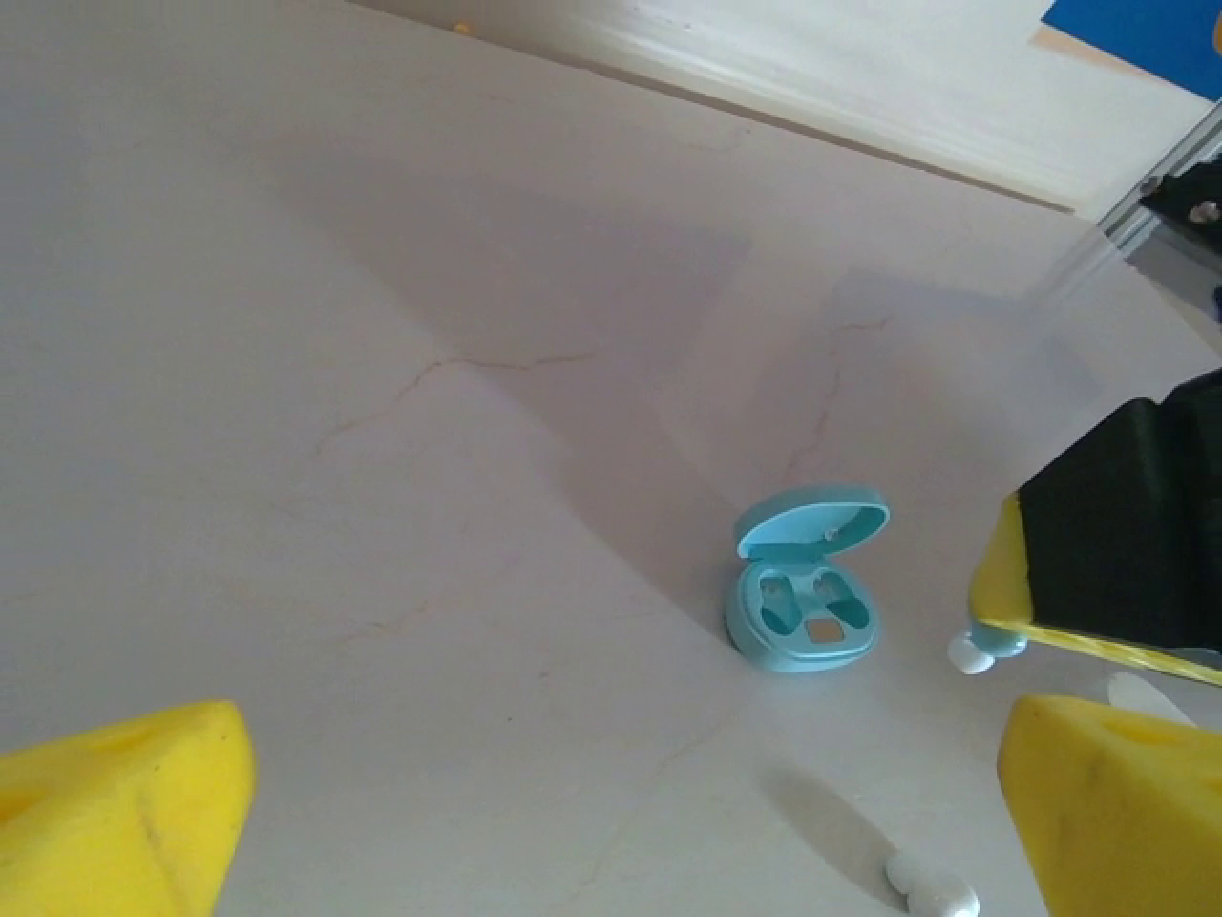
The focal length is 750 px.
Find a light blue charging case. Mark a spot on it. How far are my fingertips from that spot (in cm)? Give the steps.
Where the fingertips would meet: at (624, 736), depth: about 9.4 cm
Light blue charging case: at (799, 612), depth: about 26.1 cm
Forward = object depth - fingertip depth = 26.1 - 9.4 = 16.7 cm
Right of the fingertips: about 6.4 cm
Down from the fingertips: about 1.9 cm
Distance = sqrt(forward^2 + right^2 + down^2) = sqrt(16.7^2 + 6.4^2 + 1.9^2) = 18.0 cm
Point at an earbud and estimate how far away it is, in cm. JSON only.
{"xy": [923, 883], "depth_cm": 22.4}
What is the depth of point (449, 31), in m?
0.470
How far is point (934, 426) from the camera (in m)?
0.402
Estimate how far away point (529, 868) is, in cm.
19.4
